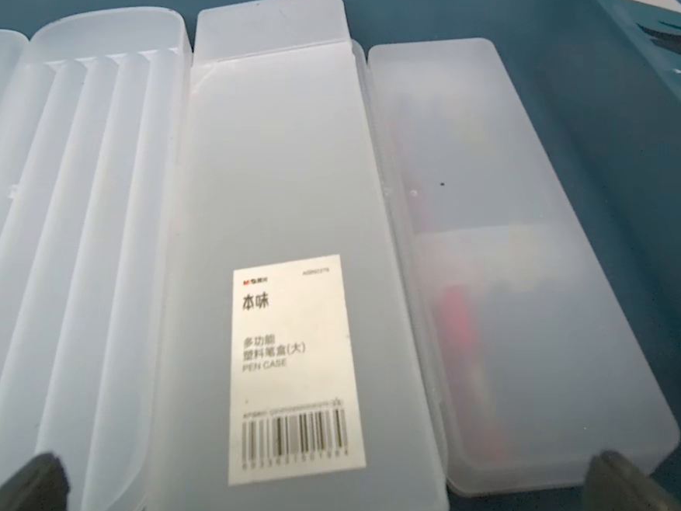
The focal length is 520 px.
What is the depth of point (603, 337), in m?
0.17
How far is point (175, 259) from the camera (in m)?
0.17
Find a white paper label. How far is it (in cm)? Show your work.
Pixel: (296, 408)
Edge pixels: (271, 265), (297, 476)
Span in the image = sqrt((297 - 271)^2 + (476 - 265)^2) = 213 px
Actual span: about 5.5 cm
Depth = focal length * actual span / span in the image = 520 * 5.5 / 213 = 13.4 cm
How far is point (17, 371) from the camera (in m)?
0.15
